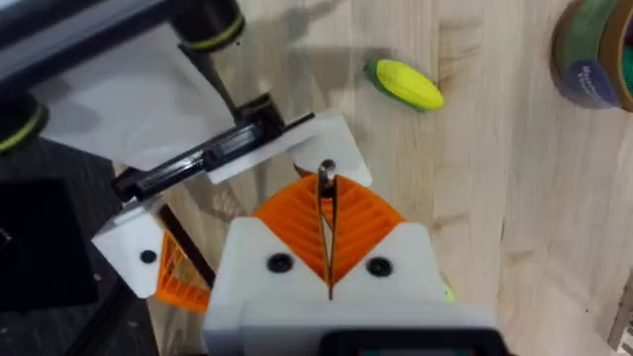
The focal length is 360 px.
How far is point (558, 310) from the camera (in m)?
0.500
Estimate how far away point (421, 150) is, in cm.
41.5
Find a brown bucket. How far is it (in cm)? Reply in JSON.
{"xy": [593, 49], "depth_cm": 32.9}
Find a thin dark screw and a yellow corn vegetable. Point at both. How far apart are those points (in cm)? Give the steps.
Thin dark screw: at (324, 177), depth ≈ 19.0 cm
Yellow corn vegetable: at (406, 84), depth ≈ 36.2 cm
Offset across the image ≈ 12.3 cm
Depth offset = 36.2 - 19.0 = 17.2 cm
Distance = sqrt(offset across the image^2 + depth offset^2) = sqrt(12.3^2 + 17.2^2) = 21.1 cm
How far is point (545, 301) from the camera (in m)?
0.494
